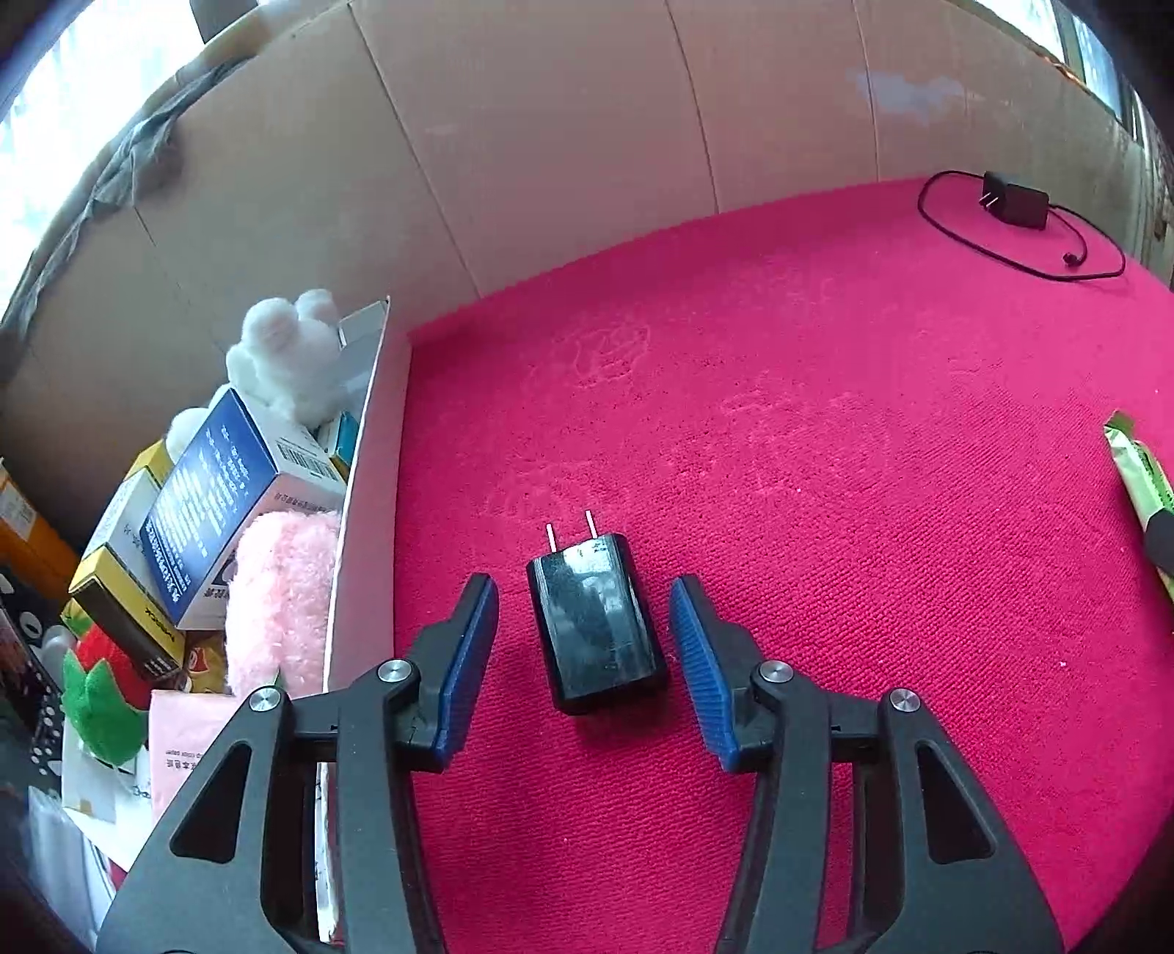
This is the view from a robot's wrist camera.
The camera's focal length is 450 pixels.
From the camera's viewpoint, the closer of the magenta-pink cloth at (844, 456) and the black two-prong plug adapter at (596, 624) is the black two-prong plug adapter.
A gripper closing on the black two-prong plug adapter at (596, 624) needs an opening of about 2.8 centimetres.
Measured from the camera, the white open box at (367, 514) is 14.6 centimetres away.
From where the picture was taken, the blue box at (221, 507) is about 11.6 centimetres away.
